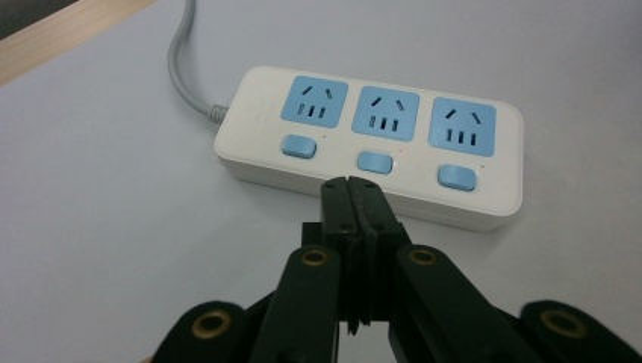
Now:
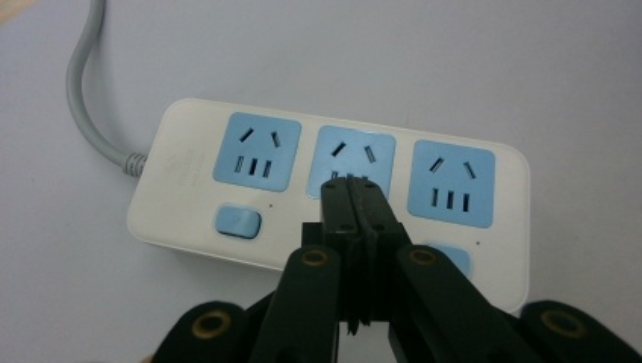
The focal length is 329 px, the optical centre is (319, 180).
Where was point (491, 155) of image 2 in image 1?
[493, 109]
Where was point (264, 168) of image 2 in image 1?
[319, 112]
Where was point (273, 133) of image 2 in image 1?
[327, 90]
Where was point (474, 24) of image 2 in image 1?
[482, 32]
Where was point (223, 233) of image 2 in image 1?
[287, 154]
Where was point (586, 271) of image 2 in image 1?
[573, 208]
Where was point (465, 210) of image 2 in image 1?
[472, 144]
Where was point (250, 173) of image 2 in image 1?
[309, 115]
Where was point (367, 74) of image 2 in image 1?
[396, 64]
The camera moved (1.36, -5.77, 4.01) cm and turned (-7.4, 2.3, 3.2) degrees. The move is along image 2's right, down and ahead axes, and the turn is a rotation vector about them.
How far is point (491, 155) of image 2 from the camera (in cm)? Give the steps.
Same point in image 1: (493, 109)
Lens distortion: small
Corrected for the turn = (493, 109) rotated by (7.4, -2.3, -3.2) degrees = (477, 55)
Disparity in y = 55 − 155 = -100 px
Pixels from centre = 55 − 180 = -125 px
Depth = (focal length × move down − pixels from centre × move ahead) ÷ disparity = (329 × (-5.77) − (-125) × 4.01) ÷ (-100) = (-1898.33 − (-501.25)) ÷ (-100) = -1397.08 ÷ (-100) = 14.0 cm
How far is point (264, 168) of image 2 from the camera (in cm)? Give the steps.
Same point in image 1: (319, 112)
Lens distortion: small
Corrected for the turn = (319, 112) rotated by (7.4, -2.3, -3.2) degrees = (300, 67)
Disparity in y = 67 − 168 = -101 px
Pixels from centre = 67 − 180 = -113 px
Depth = (focal length × move down − pixels from centre × move ahead) ÷ disparity = (329 × (-5.77) − (-113) × 4.01) ÷ (-101) = (-1898.33 − (-453.13)) ÷ (-101) = -1445.2 ÷ (-101) = 14.3 cm
